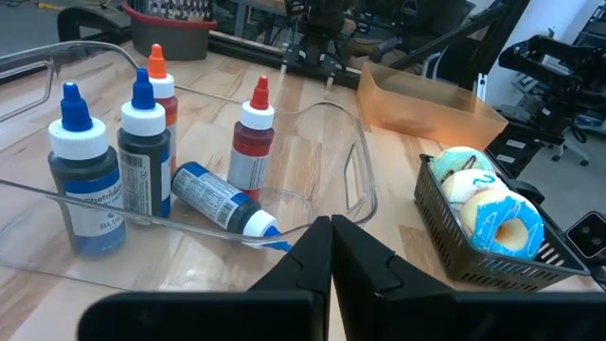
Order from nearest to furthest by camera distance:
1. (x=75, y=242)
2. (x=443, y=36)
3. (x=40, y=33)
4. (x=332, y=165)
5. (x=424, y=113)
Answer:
(x=75, y=242) → (x=332, y=165) → (x=424, y=113) → (x=443, y=36) → (x=40, y=33)

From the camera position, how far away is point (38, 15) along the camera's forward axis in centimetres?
302.2

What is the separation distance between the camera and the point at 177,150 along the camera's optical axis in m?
0.359

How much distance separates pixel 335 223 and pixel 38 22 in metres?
4.051

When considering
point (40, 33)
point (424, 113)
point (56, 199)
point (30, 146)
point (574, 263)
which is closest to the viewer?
point (56, 199)

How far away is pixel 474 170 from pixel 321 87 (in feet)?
1.355

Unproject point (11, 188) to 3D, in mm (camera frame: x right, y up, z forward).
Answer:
(-246, -13, 255)

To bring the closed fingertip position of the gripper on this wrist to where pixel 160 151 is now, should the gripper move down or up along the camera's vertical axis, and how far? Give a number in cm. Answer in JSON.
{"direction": "up", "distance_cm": 3.5}

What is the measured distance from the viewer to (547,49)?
26.10 inches

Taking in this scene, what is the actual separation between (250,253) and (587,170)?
12.945ft

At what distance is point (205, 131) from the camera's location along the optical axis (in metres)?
0.407

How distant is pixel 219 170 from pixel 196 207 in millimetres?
87

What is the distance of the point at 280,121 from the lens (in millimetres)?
487

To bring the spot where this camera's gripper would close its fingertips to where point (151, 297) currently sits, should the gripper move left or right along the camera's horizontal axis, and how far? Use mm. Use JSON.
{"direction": "left", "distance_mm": 28}

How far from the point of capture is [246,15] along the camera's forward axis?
2027 millimetres

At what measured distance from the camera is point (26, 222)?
235 millimetres

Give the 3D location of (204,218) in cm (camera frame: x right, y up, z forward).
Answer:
(-9.3, -4.1, 28.1)

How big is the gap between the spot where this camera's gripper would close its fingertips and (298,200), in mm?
230

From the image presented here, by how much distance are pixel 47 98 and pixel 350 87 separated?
1.840 ft

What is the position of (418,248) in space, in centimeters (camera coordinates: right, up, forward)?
(11.9, -7.9, 32.1)

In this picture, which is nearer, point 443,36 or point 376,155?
point 376,155

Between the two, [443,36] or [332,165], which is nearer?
[332,165]

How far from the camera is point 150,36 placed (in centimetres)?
54.9

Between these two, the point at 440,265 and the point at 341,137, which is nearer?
the point at 440,265

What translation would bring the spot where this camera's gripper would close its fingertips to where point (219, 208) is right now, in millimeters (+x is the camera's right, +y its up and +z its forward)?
(-81, -10, 145)

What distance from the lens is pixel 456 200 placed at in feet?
1.049

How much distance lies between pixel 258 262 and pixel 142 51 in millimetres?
512
